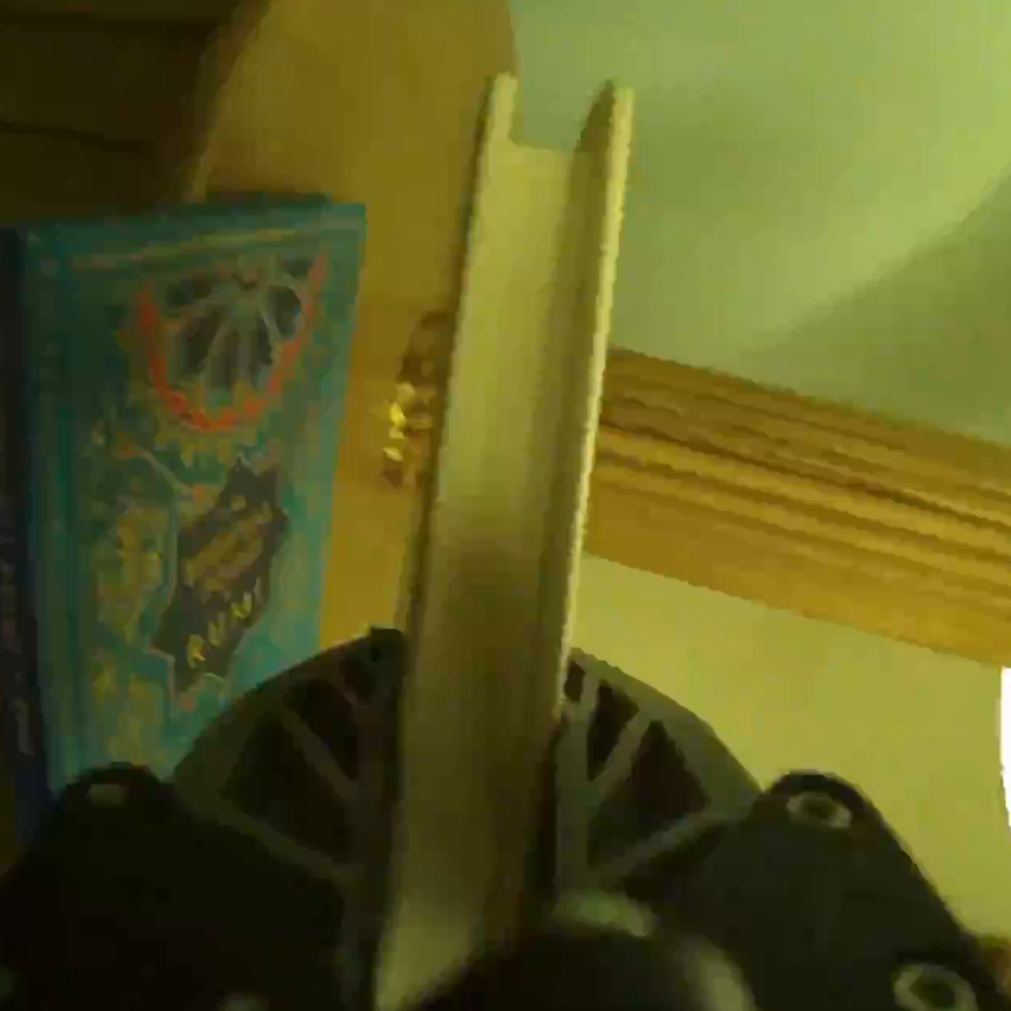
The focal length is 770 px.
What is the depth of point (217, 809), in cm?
7.9
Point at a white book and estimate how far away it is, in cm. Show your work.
Position in the image: (501, 496)
Edges: (414, 542), (580, 563)
Span in the image = sqrt((580 - 414)^2 + (563 - 542)^2) = 167 px
Physical span: about 2.2 cm
Distance = focal length * physical span / span in the image = 770 * 2.2 / 167 = 10.1 cm
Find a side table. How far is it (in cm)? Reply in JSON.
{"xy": [371, 23], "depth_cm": 27.6}
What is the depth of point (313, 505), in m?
0.295
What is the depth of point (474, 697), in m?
0.100
